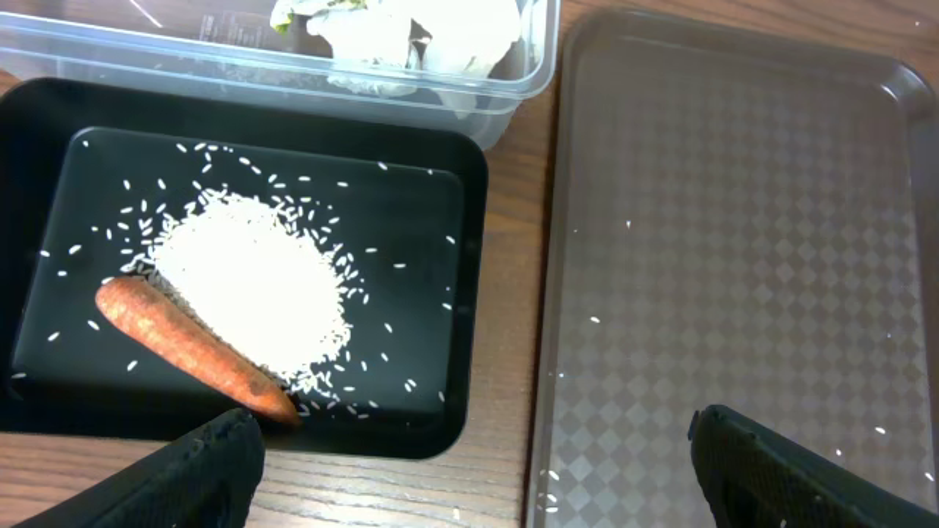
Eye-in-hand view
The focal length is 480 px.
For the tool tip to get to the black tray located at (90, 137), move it 24 centimeters left, 1 centimeter up and 23 centimeters forward.
